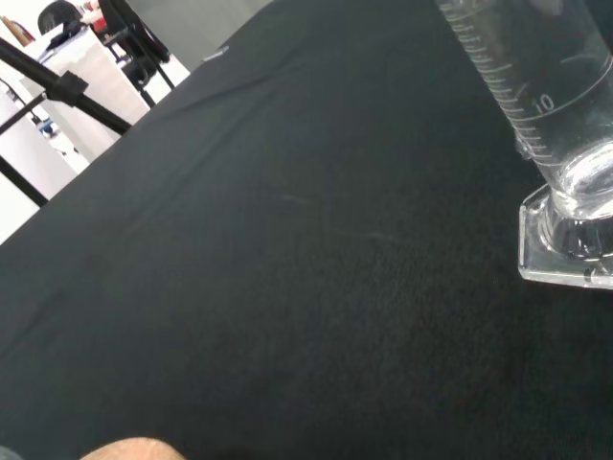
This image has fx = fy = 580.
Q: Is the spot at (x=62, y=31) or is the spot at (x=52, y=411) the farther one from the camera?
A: the spot at (x=62, y=31)
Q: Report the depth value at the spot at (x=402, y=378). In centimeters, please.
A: 18.8 cm
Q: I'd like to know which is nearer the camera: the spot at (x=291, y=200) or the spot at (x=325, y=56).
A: the spot at (x=291, y=200)
